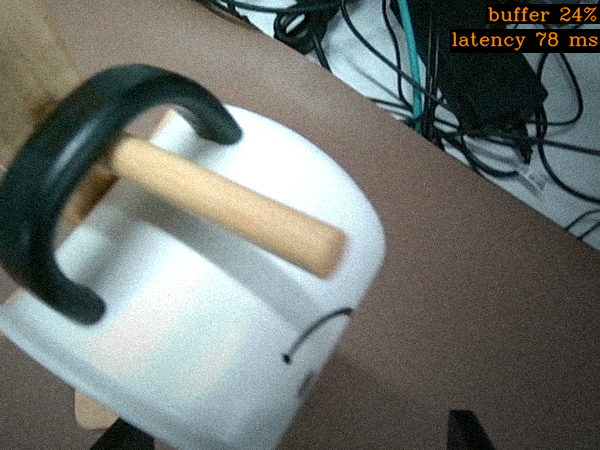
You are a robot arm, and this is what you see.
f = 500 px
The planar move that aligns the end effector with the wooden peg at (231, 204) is 0.01 m left and 0.08 m up.
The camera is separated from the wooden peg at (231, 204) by 0.09 m.
